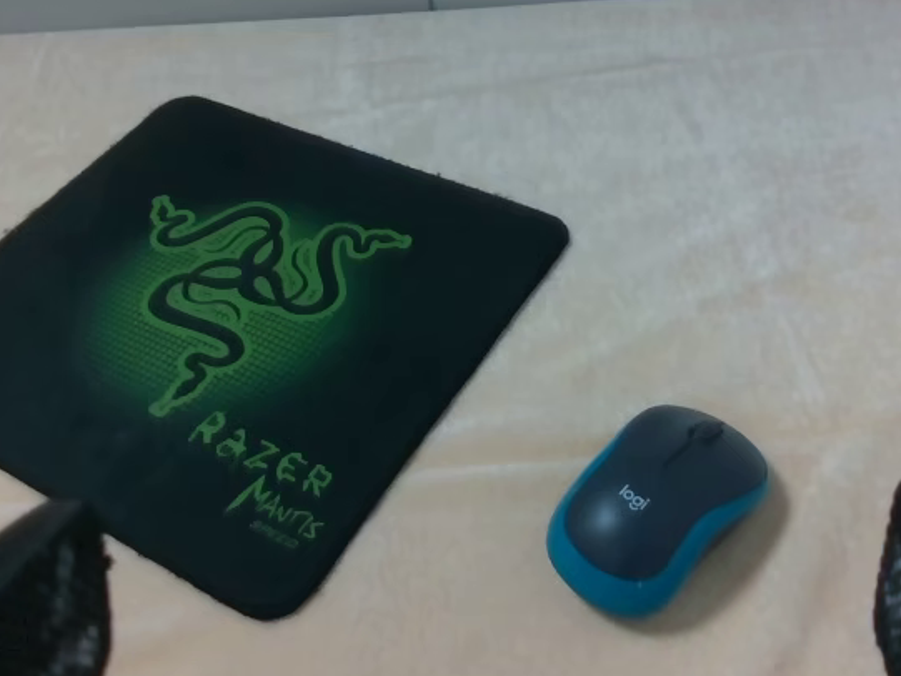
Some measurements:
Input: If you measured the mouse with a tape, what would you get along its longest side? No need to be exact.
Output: around 90 millimeters
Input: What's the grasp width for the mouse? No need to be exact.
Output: around 53 millimeters
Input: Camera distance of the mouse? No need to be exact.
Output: around 367 millimeters
